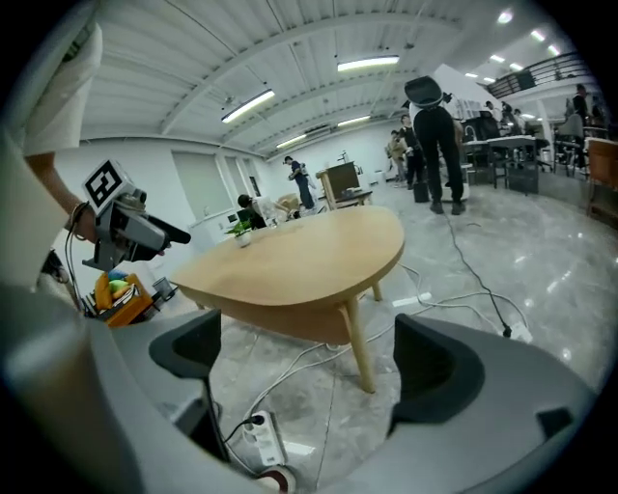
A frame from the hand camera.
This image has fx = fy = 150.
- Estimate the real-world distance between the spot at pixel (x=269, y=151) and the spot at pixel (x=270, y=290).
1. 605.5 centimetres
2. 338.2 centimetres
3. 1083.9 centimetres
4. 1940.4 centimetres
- 1. 605.5 centimetres
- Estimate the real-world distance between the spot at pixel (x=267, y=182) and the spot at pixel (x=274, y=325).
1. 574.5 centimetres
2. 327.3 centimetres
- 1. 574.5 centimetres
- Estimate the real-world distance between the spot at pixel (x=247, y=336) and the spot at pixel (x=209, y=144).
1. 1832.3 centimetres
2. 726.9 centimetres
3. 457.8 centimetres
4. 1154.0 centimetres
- 3. 457.8 centimetres
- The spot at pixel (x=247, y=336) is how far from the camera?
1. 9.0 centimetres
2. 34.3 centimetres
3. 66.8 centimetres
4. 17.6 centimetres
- 3. 66.8 centimetres
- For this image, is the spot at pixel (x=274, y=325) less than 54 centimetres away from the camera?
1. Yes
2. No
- 1. Yes
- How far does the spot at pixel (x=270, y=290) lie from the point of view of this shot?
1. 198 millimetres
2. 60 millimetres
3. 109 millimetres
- 1. 198 millimetres
